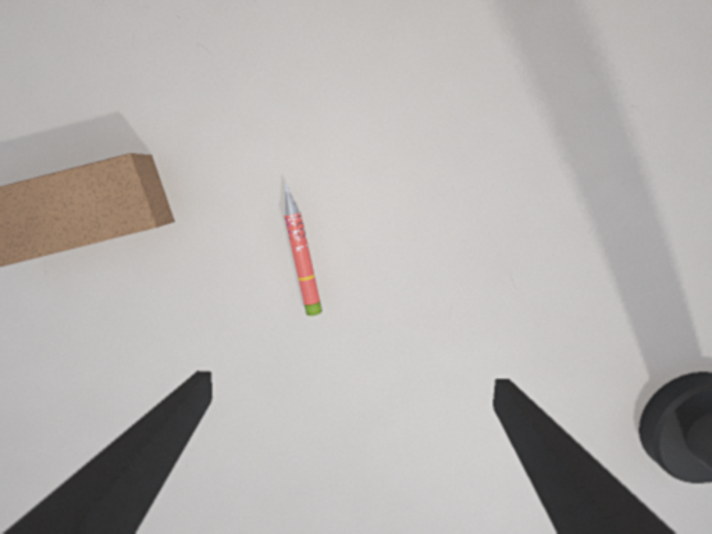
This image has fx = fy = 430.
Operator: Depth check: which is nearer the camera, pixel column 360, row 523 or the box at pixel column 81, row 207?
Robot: Pretty sure it's the box at pixel column 81, row 207.
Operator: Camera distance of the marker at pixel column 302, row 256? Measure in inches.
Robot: 11.7in or so.
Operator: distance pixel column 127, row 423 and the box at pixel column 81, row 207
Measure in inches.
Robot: 6.8in
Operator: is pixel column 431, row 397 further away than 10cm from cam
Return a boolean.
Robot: true
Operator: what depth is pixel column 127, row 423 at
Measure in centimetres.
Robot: Roughly 33.3cm from the viewpoint.
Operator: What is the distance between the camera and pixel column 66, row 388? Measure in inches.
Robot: Close to 12.8in.
